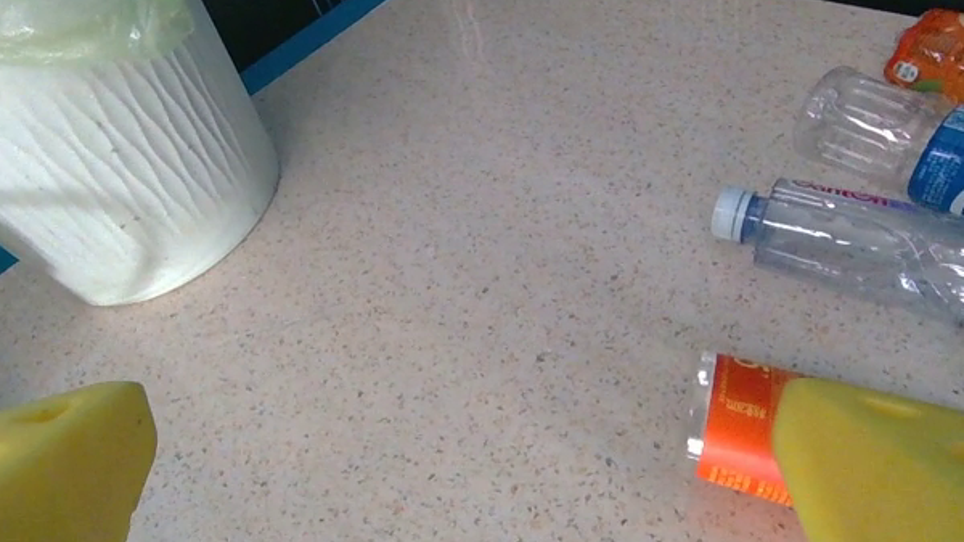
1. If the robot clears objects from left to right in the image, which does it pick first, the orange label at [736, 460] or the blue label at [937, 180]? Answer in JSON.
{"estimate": "the orange label"}
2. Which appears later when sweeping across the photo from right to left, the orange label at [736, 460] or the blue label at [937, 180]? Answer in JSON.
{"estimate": "the orange label"}
